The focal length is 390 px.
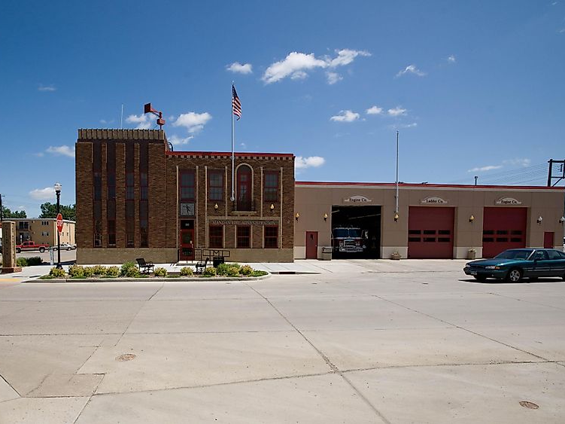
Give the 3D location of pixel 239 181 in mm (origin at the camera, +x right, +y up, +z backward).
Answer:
(-2802, 2019, -25499)

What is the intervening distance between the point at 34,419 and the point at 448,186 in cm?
3018

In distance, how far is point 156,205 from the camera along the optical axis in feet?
81.2

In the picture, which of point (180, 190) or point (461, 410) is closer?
point (461, 410)

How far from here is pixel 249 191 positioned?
25571mm

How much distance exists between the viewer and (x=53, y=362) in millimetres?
6101

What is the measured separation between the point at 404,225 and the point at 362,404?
26256 millimetres

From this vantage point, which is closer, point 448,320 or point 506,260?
point 448,320

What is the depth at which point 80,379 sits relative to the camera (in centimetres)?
540

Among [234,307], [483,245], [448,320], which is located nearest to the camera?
[448,320]

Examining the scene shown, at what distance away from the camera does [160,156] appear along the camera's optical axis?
81.4 feet

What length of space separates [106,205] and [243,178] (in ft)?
28.4

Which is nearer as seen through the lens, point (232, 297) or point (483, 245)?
point (232, 297)

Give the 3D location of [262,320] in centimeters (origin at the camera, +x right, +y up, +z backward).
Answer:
(-45, -251, -898)

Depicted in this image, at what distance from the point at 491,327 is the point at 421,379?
4.04m

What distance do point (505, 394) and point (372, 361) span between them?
1.89 metres

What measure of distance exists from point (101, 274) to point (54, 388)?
13.6m

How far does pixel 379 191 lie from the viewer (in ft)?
96.0

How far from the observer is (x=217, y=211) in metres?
25.3

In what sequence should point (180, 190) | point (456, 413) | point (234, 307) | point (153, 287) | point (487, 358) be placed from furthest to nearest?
point (180, 190) → point (153, 287) → point (234, 307) → point (487, 358) → point (456, 413)

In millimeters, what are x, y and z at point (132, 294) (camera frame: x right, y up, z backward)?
(-5042, -2754, -13167)

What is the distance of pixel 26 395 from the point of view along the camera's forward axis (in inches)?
193
